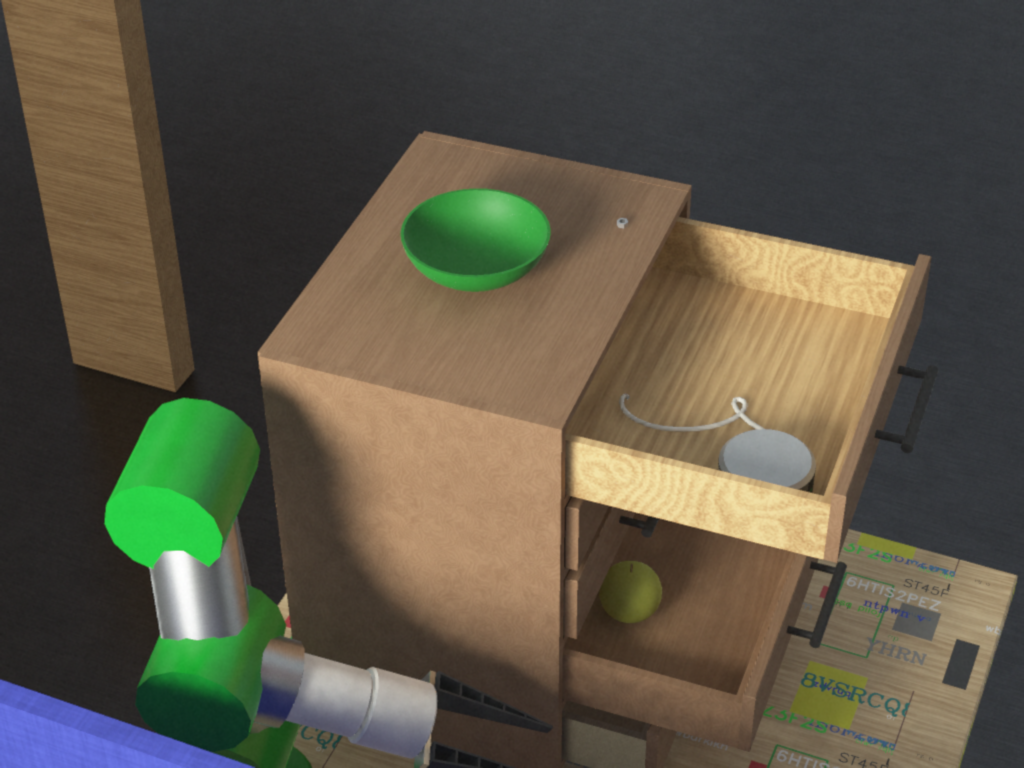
How distant is the bowl seen at (x=475, y=238) from the spot at (x=310, y=133)?
(A) 1.33 m (B) 2.34 m
(B)
When you look at this photo, can you tell me which of the two, the spot at (x=883, y=323) or the spot at (x=271, y=591), is positioned farther away from the camera that took it?
(A) the spot at (x=883, y=323) (B) the spot at (x=271, y=591)
(B)
hey which is further back, the spot at (x=766, y=546) or the spot at (x=550, y=500)
(A) the spot at (x=766, y=546) (B) the spot at (x=550, y=500)
(A)
What's the range from the camera to the bowl seen at (x=475, y=238)?
(A) 0.94 m (B) 1.88 m
(B)
Is the spot at (x=714, y=241) more in the foreground than the spot at (x=310, y=133)?
(A) No (B) Yes
(B)
Estimate, in the real 3D scene, the distance from the spot at (x=883, y=323) to the spot at (x=766, y=546).
(A) 0.52 m (B) 0.30 m
(B)
